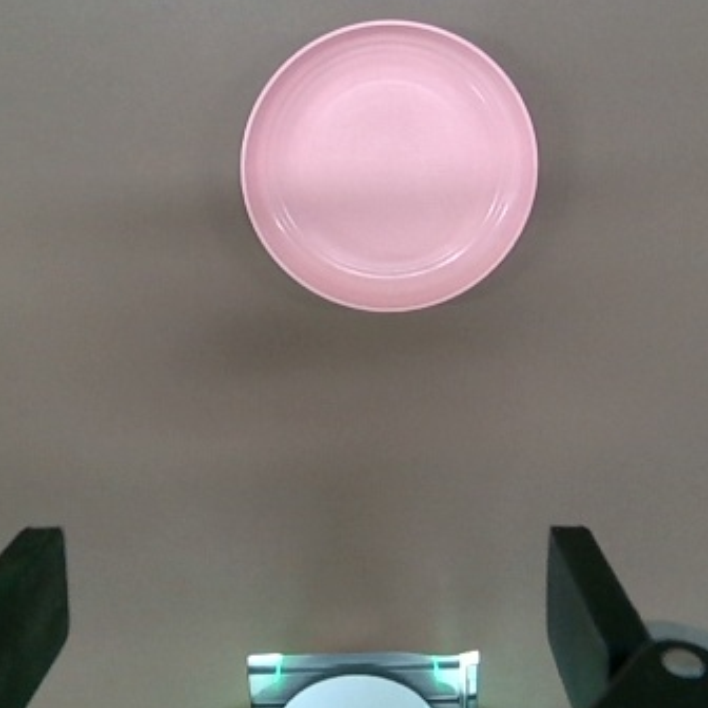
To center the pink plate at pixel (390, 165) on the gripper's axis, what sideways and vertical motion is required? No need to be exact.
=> You'd move 3 cm to the right and 8 cm up.
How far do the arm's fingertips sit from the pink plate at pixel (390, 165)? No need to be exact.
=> 42 cm, roughly.
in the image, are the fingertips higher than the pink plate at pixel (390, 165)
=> No.
